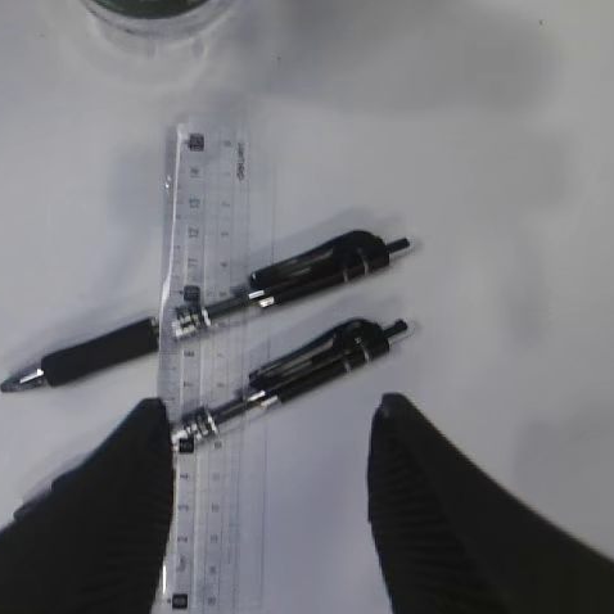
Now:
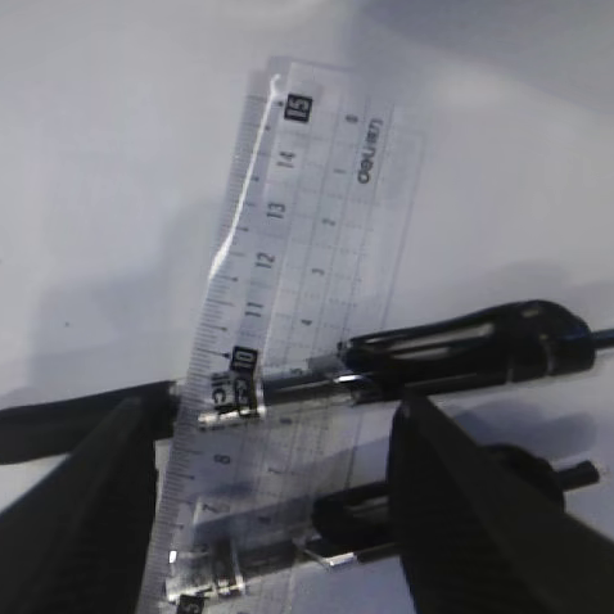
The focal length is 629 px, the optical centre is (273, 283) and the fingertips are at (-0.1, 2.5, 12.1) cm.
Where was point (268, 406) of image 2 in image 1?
[211, 320]
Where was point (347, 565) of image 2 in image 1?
[275, 406]
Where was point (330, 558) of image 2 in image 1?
[265, 401]
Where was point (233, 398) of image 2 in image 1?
[189, 318]
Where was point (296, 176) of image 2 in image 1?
[202, 182]
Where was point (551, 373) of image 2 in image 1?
[367, 271]
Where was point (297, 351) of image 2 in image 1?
[221, 283]
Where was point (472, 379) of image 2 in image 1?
[326, 282]
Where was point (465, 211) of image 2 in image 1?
[305, 185]
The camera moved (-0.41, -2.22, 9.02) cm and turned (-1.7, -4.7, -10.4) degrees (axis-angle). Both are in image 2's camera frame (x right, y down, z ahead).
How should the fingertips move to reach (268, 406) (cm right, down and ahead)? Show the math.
Match in image 1: (211, 320)
Lens distortion: small
Corrected for the turn = (211, 320) rotated by (1.7, 4.7, 10.4) degrees = (259, 294)
Parallax in y = 294 - 406 = -112 px
Pixels from centre = 294 - 283 = 11 px
Depth = (focal length * move down - pixels from centre * move ahead) / parallax = (629 * (-2.22) - 11 * 9.02) / (-112) = (-1396.38 - 99.22) / (-112) = -1495.6 / (-112) = 13.4 cm
Right of the camera = (x - centre x) * depth / focal length = (268 - 273) * 13.4 / 629 = -0.1 cm
Down from the camera = (y - centre y) * depth / focal length = (406 - 283) * 13.4 / 629 = 2.6 cm
From the fingertips = (right, down, depth) - fingertips = (-0.1, 2.6, 13.4) - (-0.1, 2.5, 12.1) = (0.0, 0.1, 1.3) cm
Would closing now pinch that exact spot? maybe
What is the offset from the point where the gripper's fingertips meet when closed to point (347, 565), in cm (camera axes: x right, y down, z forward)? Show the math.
Match in image 1: (275, 406)
Lens distortion: small
Corrected for the turn = (275, 406) rotated by (1.7, 4.7, 10.4) degrees = (306, 390)
Parallax in y = 390 - 565 = -175 px
Pixels from centre = 390 - 283 = 107 px
Depth = (focal length * move down - pixels from centre * move ahead) / parallax = (629 * (-2.22) - 107 * 9.02) / (-175) = (-1396.38 - 965.14) / (-175) = -2361.52 / (-175) = 13.5 cm
Right of the camera = (x - centre x) * depth / focal length = (347 - 273) * 13.5 / 629 = 1.6 cm
Down from the camera = (y - centre y) * depth / focal length = (565 - 283) * 13.5 / 629 = 6.1 cm
From the fingertips = (right, down, depth) - fingertips = (1.6, 6.1, 13.5) - (-0.1, 2.5, 12.1) = (1.7, 3.6, 1.4) cm
Would closing now pinch that exact spot? no
